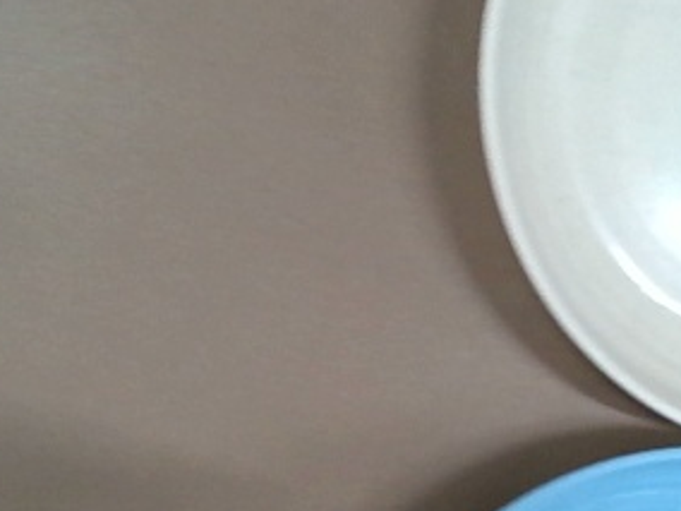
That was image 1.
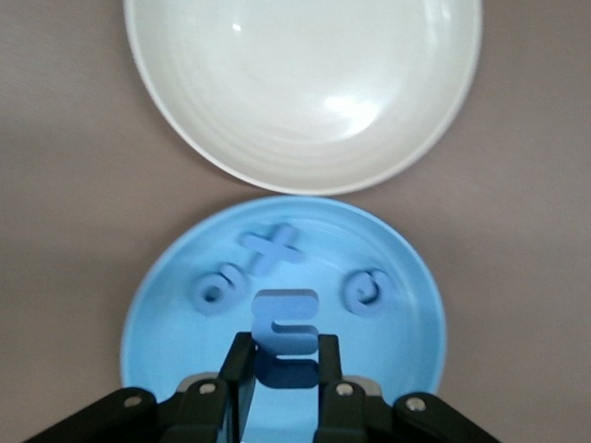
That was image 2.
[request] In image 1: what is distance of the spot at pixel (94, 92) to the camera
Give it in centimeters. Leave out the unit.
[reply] 25.4
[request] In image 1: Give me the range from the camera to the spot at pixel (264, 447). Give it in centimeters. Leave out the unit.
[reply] 25.5
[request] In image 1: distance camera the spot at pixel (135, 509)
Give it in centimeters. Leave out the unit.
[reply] 25.3
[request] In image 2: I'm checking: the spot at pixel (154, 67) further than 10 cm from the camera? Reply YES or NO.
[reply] YES
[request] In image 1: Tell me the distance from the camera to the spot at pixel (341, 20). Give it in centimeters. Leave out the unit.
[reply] 25.9
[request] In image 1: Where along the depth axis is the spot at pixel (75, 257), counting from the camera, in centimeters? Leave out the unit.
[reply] 25.3
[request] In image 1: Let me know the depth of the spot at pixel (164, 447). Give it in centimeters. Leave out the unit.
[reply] 25.3
